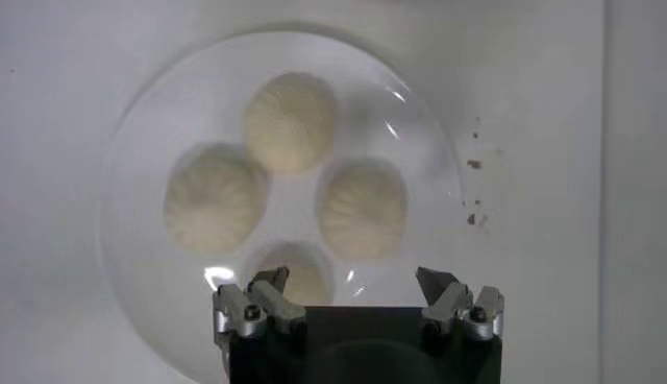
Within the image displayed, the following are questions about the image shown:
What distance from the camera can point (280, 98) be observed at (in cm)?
30.6

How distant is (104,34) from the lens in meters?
0.302

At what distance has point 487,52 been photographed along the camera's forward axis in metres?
0.359

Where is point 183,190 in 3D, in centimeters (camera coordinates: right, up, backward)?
(-12.1, 0.4, -27.2)

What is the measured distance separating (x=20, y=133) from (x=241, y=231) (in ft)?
0.676

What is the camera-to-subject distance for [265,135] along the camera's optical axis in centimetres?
31.0

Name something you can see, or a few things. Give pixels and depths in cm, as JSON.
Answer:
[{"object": "flat white plate", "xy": [136, 136], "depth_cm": 28.3}]

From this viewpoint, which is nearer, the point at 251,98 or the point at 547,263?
the point at 251,98

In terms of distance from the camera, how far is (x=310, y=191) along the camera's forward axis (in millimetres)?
325

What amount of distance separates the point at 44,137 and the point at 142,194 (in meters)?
0.099

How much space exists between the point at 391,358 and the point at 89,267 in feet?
0.950

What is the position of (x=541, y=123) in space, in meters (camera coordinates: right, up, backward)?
(0.219, 0.077, -0.368)

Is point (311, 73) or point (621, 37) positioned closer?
point (311, 73)

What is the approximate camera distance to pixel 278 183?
32.0 cm

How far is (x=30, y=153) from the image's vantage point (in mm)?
292

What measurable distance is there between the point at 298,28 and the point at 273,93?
2.92 inches

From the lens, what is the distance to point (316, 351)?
0.443 ft
